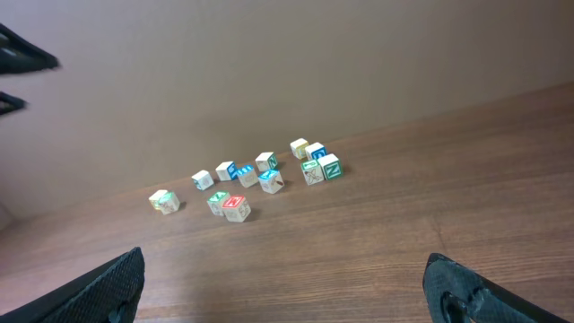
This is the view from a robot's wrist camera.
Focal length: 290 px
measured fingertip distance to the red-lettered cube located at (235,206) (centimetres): 36.9
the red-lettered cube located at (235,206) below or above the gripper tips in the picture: above
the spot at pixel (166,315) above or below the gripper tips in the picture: below
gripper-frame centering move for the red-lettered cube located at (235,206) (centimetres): left by 7.8 / down by 18.3
